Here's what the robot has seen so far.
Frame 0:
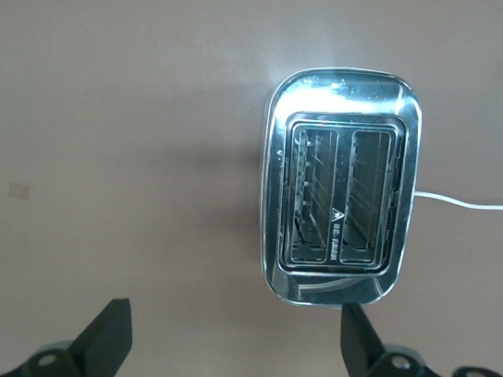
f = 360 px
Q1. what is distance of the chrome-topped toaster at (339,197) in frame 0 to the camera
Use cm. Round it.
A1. 37

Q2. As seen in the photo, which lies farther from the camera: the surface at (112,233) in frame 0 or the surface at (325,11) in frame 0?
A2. surface at (112,233) in frame 0

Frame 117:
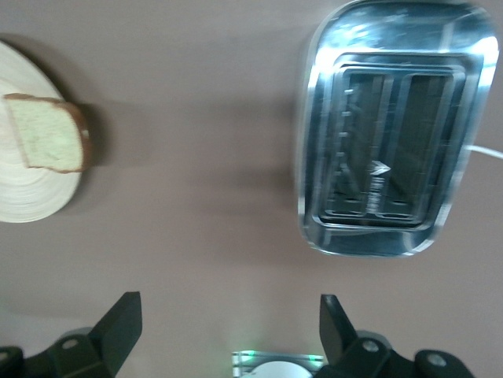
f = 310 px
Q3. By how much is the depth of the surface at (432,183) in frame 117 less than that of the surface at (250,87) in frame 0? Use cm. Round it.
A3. 21

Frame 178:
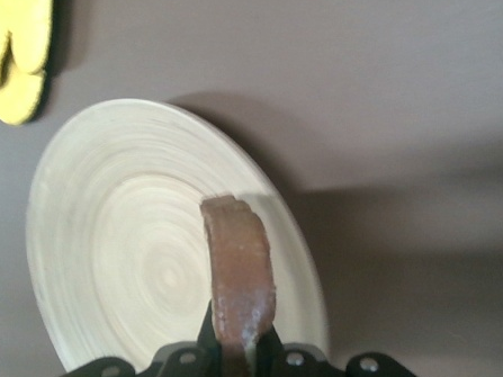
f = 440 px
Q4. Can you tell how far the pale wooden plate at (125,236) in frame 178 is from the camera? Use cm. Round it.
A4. 38

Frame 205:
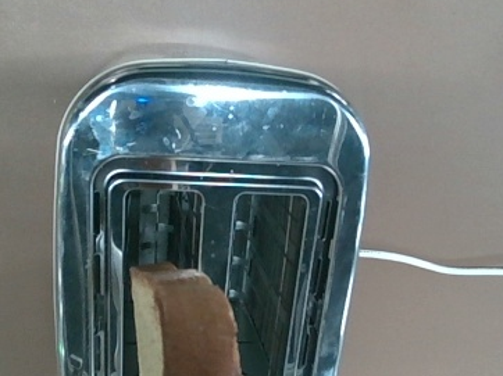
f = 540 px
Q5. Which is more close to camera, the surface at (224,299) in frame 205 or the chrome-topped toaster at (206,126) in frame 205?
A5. surface at (224,299) in frame 205

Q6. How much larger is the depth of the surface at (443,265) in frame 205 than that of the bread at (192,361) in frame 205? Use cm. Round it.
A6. 38

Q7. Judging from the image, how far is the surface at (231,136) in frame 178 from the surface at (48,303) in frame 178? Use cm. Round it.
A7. 25

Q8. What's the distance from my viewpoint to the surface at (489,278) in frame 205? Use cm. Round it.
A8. 53

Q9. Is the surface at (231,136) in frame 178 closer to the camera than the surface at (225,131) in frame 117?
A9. yep

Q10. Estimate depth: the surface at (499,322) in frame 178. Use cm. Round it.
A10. 24

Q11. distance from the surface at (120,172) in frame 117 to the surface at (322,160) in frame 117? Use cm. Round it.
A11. 37

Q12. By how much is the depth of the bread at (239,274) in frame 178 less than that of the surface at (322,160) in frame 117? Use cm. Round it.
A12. 17

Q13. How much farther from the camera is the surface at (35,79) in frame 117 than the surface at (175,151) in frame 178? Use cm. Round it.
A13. 13

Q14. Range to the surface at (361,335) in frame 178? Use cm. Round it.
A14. 29

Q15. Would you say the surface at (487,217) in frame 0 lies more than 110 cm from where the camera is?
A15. nope

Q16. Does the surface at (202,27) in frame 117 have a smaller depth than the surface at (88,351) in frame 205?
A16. nope

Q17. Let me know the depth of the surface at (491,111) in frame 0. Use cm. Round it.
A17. 51

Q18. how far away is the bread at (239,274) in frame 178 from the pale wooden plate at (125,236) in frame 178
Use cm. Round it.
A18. 28

